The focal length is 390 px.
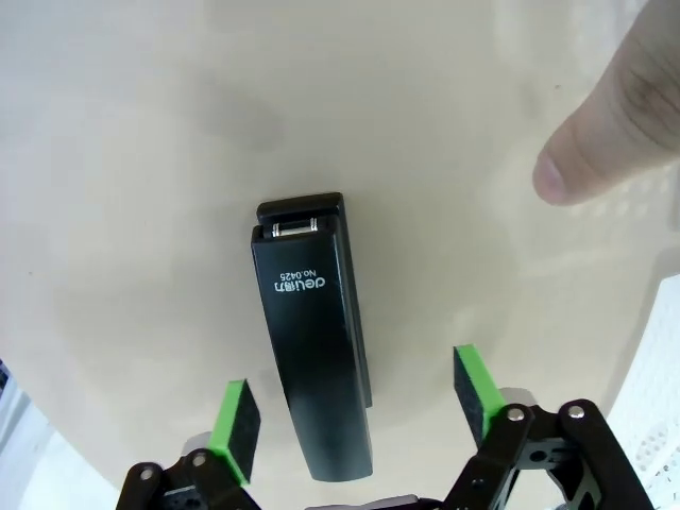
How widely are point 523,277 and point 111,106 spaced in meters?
0.190

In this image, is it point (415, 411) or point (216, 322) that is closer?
point (216, 322)

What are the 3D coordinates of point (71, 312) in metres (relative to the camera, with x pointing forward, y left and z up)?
(0.171, 0.144, -0.028)

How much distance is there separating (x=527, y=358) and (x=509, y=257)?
0.071 m

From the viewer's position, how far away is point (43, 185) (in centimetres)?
13.5

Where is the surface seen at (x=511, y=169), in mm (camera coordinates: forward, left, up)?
(139, -67, 36)

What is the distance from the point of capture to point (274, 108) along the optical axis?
0.415ft

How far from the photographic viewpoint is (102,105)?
4.76 inches

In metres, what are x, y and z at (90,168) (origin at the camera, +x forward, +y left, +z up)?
(0.133, 0.103, 0.038)

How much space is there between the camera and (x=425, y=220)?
15.0 cm

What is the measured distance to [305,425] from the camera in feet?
0.450

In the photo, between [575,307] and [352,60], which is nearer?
[352,60]

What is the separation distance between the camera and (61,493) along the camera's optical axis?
2.907 feet

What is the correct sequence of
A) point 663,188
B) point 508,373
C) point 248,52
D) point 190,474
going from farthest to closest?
point 508,373, point 663,188, point 248,52, point 190,474

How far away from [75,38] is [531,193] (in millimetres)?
194

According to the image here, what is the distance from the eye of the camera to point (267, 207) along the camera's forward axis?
0.451 feet

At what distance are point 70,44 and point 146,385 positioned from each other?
18.1cm

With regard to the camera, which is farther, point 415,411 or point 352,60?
point 415,411

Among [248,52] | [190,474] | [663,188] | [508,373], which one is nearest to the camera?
[190,474]

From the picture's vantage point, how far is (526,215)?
0.489 feet

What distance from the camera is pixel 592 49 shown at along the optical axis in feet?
0.368

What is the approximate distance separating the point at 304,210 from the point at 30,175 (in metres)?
0.131

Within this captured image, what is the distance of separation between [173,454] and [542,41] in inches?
12.53
